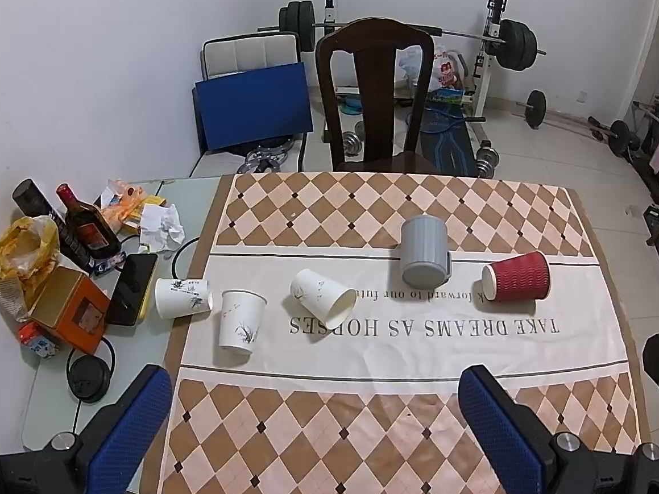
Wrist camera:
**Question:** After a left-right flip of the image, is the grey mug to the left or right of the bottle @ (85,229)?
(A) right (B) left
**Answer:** B

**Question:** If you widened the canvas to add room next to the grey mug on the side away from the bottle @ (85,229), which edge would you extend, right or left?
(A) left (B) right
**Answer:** B

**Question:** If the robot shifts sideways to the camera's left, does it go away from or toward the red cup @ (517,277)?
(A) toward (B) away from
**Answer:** B

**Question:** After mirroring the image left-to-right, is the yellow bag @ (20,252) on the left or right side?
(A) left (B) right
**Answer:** B

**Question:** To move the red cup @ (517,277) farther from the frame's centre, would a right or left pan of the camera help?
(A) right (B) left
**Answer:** B

